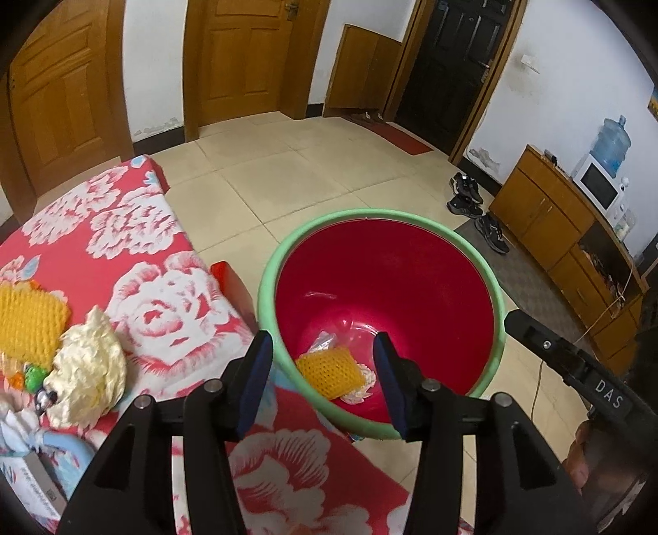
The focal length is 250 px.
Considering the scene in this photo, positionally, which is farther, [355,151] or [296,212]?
[355,151]

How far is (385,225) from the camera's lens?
29.8 cm

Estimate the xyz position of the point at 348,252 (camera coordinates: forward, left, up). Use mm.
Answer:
(324, -29, 25)

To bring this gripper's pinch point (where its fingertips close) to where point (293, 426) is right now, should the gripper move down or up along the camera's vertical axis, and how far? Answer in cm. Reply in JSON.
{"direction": "down", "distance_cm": 5.0}

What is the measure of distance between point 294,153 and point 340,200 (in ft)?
1.64

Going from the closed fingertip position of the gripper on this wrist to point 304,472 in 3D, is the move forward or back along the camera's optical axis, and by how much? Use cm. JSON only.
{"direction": "back", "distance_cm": 2.6}

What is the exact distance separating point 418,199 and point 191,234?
3.856ft

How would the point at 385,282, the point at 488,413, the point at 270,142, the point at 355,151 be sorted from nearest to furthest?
the point at 488,413 < the point at 385,282 < the point at 270,142 < the point at 355,151

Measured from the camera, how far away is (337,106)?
1.88m

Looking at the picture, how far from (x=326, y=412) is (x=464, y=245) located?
0.755 ft

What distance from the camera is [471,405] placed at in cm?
6.8

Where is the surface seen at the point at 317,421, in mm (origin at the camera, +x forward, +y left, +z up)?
(124, 5, -83)

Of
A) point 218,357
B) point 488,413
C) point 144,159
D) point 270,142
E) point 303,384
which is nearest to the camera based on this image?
point 488,413

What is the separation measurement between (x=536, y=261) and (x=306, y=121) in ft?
6.43

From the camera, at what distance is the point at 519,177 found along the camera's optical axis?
1100 millimetres

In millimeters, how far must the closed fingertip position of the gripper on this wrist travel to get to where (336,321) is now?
336

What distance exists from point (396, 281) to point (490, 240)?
3.905 feet

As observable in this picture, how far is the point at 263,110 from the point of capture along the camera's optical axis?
1.74 meters

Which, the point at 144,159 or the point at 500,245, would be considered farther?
the point at 500,245

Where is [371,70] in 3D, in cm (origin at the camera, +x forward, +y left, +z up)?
(168.5, -40.6, 178.6)

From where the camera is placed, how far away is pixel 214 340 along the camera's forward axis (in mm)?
141

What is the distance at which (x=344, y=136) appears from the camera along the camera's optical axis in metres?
1.69

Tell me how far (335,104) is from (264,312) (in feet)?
7.32

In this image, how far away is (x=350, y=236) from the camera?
30.3cm

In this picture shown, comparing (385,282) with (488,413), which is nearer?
(488,413)

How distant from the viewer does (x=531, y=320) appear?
125 millimetres

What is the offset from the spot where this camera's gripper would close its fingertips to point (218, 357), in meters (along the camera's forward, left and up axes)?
(0.005, 0.064, -0.016)
